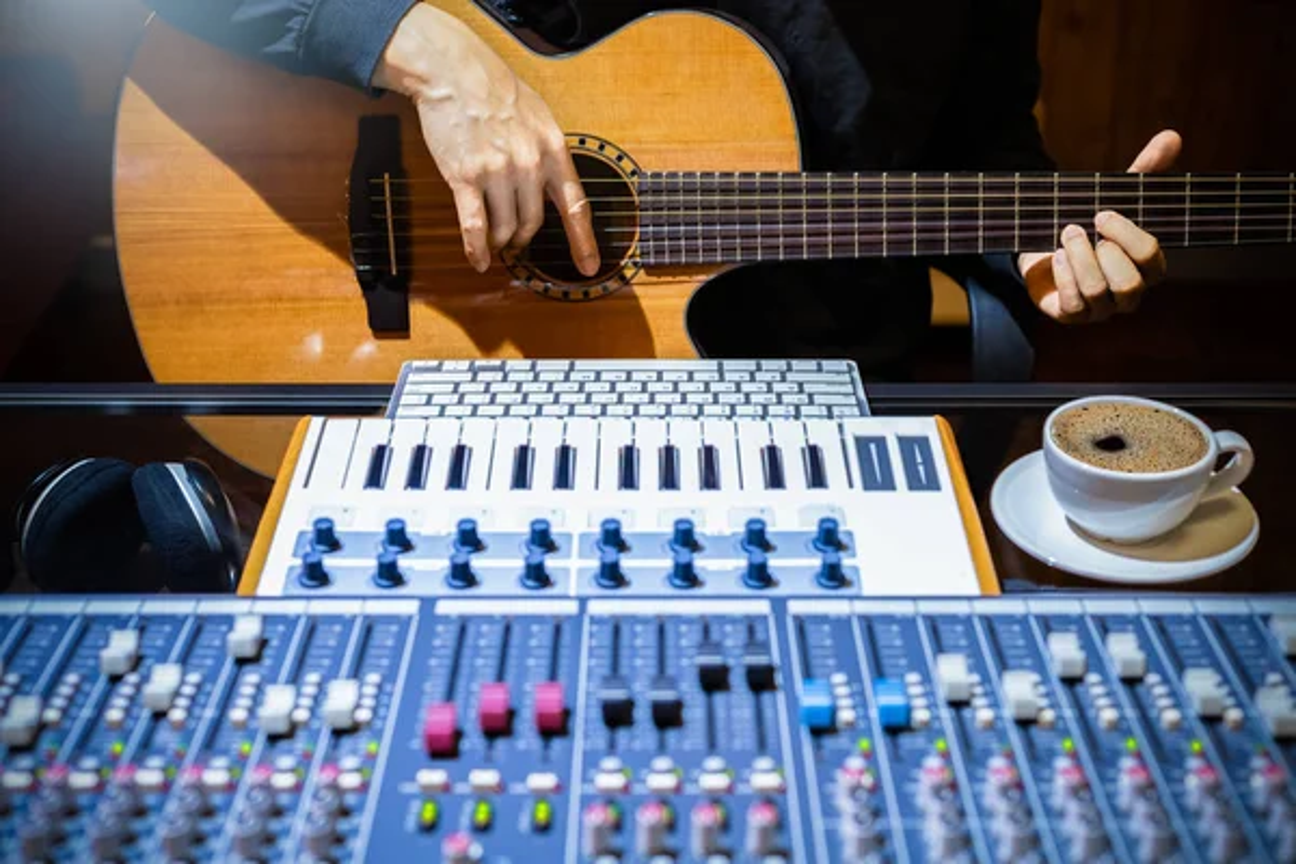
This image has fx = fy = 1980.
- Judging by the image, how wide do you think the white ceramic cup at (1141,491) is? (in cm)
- Around 8.1 cm.
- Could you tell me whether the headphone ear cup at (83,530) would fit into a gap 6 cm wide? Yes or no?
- No.
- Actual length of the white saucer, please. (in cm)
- Around 14.9 cm.
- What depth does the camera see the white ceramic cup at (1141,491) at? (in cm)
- Around 110.9 cm.
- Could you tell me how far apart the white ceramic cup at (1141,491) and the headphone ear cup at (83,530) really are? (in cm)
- Around 60.6 cm.
